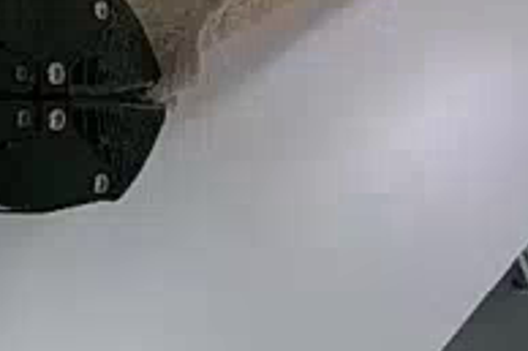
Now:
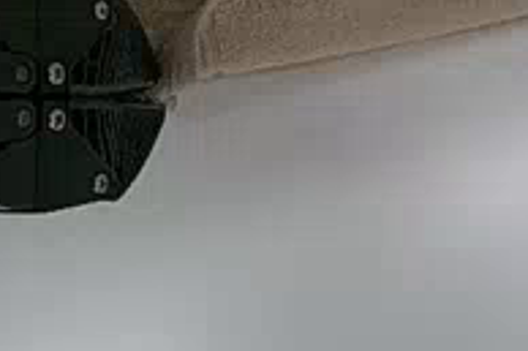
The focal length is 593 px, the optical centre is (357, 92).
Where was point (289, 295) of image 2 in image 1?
[192, 187]
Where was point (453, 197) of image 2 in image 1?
[322, 60]
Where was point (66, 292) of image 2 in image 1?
out of view
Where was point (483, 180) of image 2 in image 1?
[345, 39]
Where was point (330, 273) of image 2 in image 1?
[226, 157]
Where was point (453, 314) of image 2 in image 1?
[355, 173]
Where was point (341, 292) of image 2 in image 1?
[242, 174]
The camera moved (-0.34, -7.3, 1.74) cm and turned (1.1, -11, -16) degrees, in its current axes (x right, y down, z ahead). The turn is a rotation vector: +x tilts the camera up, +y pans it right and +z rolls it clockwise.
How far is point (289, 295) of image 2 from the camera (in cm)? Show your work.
Same point in image 1: (192, 187)
Lens distortion: small
Without the rotation = (192, 187) rotated by (-1.1, 11, 16) degrees = (288, 163)
Parallax in y = 163 − 295 = -132 px
Pixels from centre = 163 − 92 = 71 px
Depth = (focal length × move down − pixels from centre × move ahead) / parallax = (593 × (-7.3) − 71 × 1.74) / (-132) = (-4328.9 − 123.54) / (-132) = -4452.44 / (-132) = 33.7 cm
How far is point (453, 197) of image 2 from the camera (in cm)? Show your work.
Same point in image 1: (322, 60)
Lens distortion: small
Without the rotation = (322, 60) rotated by (-1.1, 11, 16) degrees = (444, 79)
Parallax in y = 79 − 197 = -118 px
Pixels from centre = 79 − 92 = -13 px
Depth = (focal length × move down − pixels from centre × move ahead) / parallax = (593 × (-7.3) − (-13) × 1.74) / (-118) = (-4328.9 − (-22.62)) / (-118) = -4306.28 / (-118) = 36.5 cm
